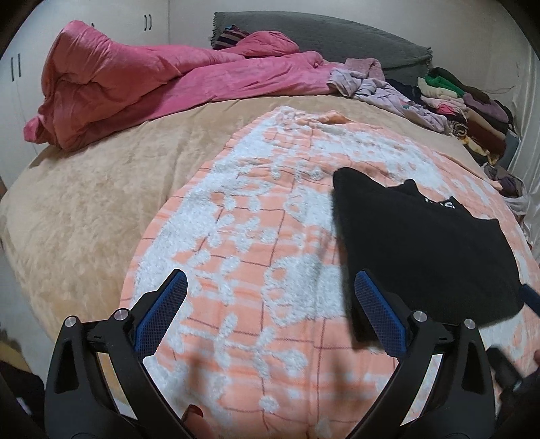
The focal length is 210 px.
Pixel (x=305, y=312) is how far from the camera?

6.4 inches

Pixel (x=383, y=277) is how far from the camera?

7.0 inches

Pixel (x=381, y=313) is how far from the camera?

3.0 inches

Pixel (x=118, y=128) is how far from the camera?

18.7 inches

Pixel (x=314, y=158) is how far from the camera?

13.8 inches

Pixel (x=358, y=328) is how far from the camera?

6.3 inches

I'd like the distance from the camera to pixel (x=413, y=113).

27.9 inches

